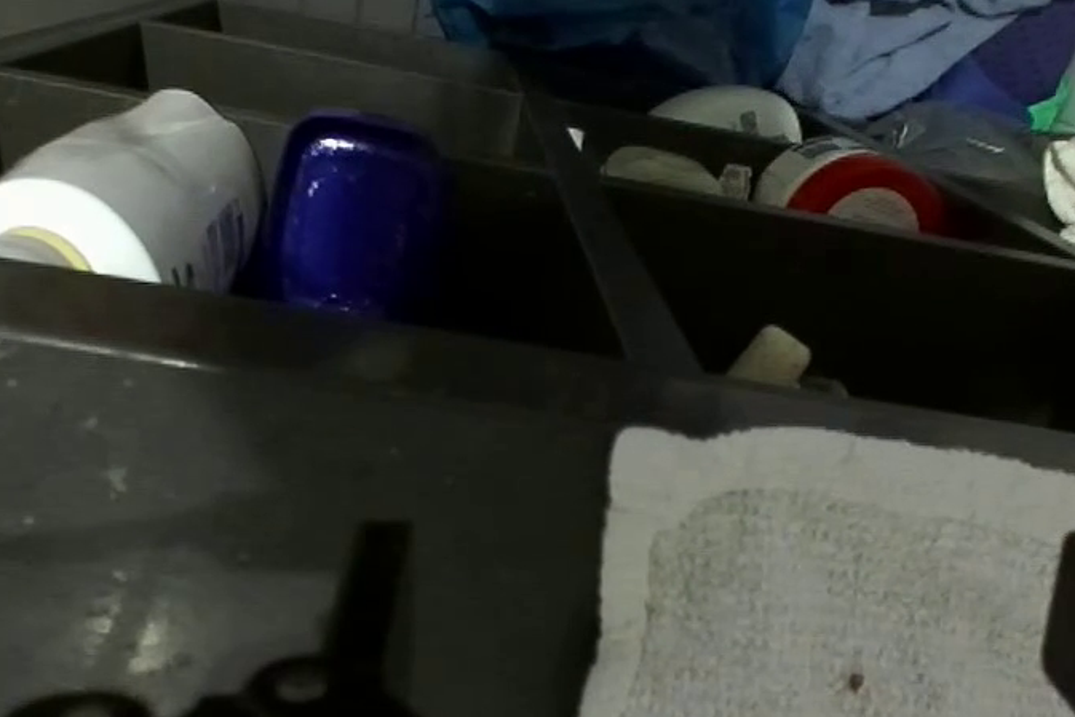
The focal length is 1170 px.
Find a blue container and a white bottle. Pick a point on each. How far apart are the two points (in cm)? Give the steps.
Blue container: at (360, 203), depth ~ 49.6 cm
White bottle: at (131, 203), depth ~ 34.2 cm
Gap in the image plane ~ 5.5 cm
Depth gap = 49.6 - 34.2 = 15.4 cm
Distance = sqrt(gap in the image plane**2 + depth gap**2) = sqrt(5.5**2 + 15.4**2) = 16.4 cm
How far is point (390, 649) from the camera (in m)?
0.127
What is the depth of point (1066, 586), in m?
0.158
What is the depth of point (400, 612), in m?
0.135
